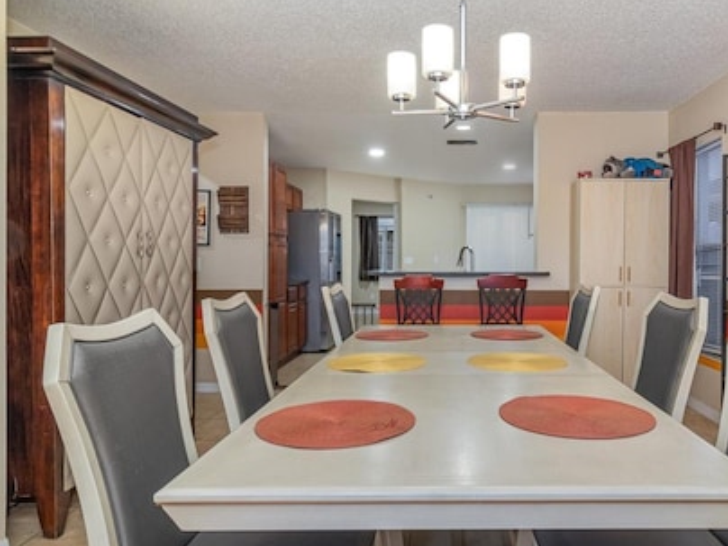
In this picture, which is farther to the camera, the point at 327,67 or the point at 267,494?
the point at 327,67

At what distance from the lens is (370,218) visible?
27.3 feet

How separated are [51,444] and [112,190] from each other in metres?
1.18

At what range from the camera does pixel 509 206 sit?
8.42m

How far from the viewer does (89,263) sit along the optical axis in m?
2.64

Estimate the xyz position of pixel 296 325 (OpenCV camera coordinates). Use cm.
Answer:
(-71, 58, 611)

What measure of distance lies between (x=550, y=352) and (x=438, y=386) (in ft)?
2.41

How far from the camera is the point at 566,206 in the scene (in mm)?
4427

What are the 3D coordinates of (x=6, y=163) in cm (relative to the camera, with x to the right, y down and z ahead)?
(-138, -44, 232)

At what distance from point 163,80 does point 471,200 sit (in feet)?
18.0

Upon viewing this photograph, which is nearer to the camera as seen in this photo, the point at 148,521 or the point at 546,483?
the point at 546,483

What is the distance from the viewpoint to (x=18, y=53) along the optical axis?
2.30 metres

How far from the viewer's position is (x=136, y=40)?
3.35 metres

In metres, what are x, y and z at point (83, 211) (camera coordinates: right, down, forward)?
(-1.23, -0.28, 2.59)

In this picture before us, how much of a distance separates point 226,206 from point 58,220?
2.51 m

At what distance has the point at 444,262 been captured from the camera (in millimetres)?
8485

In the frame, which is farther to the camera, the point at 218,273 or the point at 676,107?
the point at 218,273

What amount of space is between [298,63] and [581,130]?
2.48 metres

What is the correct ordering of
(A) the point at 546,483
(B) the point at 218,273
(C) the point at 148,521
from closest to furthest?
(A) the point at 546,483
(C) the point at 148,521
(B) the point at 218,273

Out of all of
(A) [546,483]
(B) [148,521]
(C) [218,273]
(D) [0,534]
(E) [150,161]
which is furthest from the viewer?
(C) [218,273]

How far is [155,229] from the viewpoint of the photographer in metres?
3.16

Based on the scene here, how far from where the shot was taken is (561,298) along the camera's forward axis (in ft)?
14.6

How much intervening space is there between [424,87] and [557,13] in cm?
134
